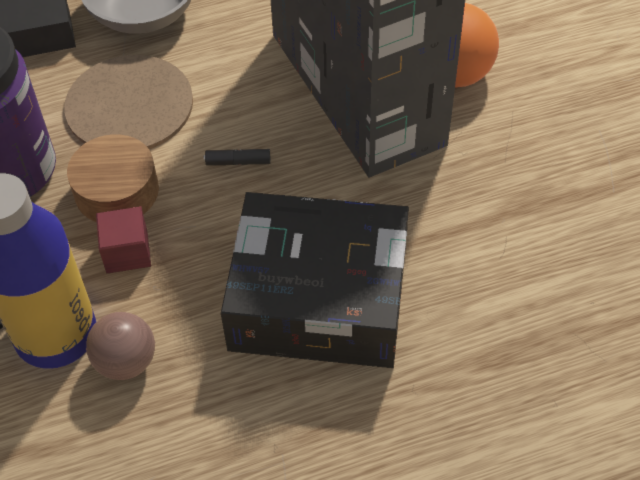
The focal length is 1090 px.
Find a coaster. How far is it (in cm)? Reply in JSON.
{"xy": [129, 100], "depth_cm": 77.1}
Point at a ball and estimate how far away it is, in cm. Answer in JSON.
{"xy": [120, 345], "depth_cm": 61.8}
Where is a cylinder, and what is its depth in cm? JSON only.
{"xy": [112, 175], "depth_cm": 70.5}
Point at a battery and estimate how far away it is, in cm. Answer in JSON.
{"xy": [237, 157], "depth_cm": 73.2}
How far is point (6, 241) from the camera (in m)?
0.563
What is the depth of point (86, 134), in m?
0.753
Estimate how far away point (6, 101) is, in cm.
65.4
